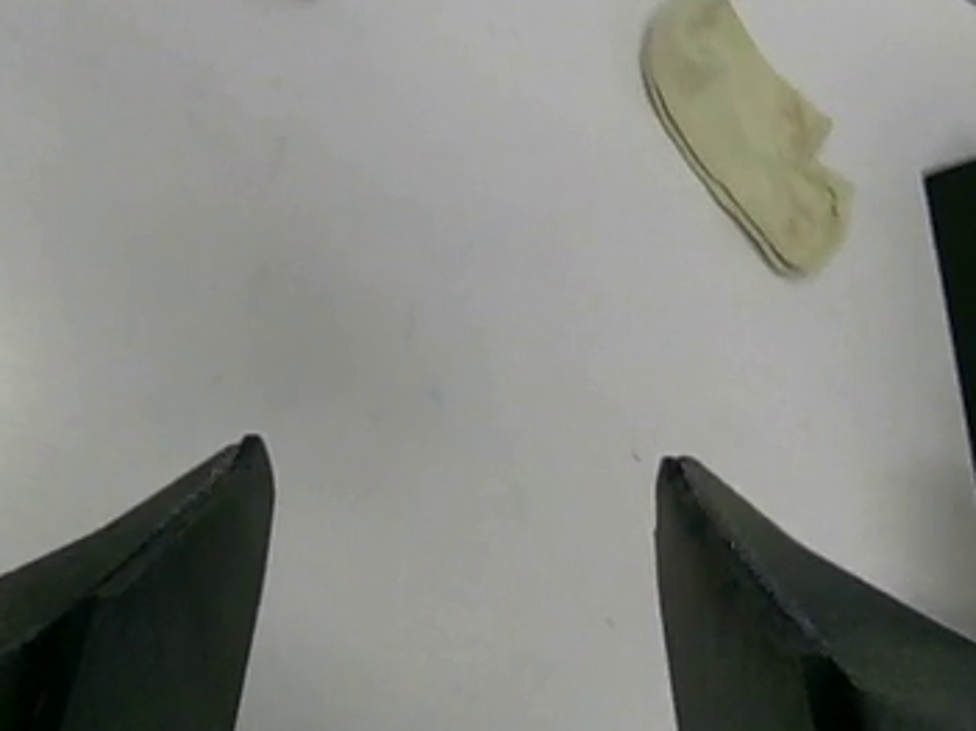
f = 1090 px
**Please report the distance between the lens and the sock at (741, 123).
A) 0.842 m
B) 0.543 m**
B

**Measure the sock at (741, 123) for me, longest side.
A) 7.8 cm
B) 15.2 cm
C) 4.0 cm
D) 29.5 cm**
B

